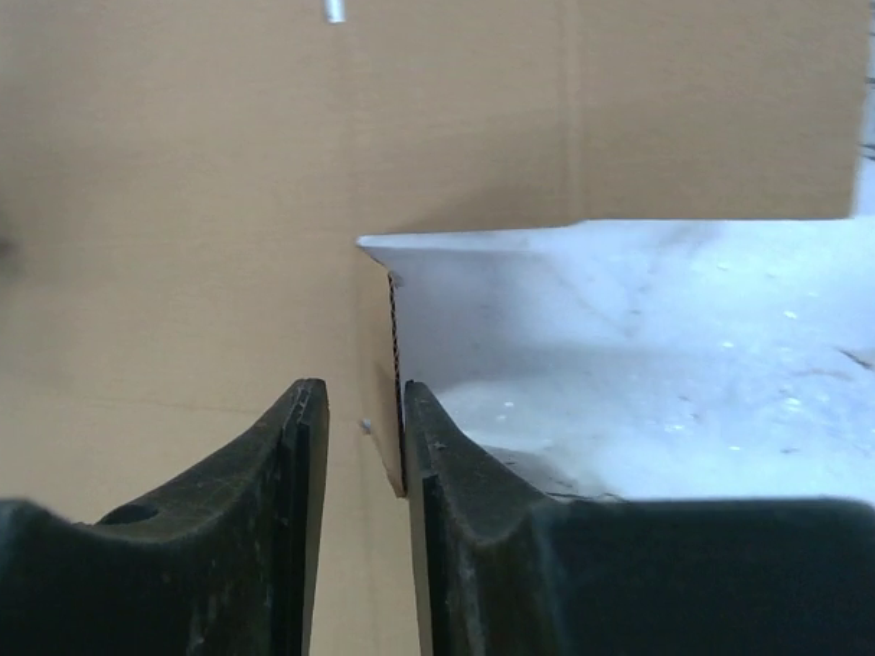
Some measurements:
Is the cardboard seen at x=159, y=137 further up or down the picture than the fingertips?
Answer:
up
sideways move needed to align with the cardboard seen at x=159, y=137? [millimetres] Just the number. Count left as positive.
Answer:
69
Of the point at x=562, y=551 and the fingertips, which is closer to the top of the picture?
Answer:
the fingertips
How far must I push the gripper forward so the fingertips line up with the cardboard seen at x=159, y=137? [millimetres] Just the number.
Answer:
95
